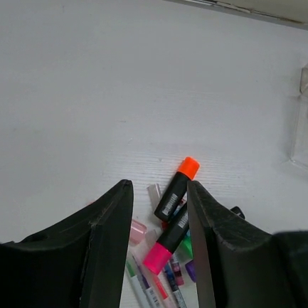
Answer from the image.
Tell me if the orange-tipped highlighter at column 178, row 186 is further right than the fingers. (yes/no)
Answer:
Yes
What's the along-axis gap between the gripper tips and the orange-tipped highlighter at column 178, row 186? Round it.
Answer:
5 inches
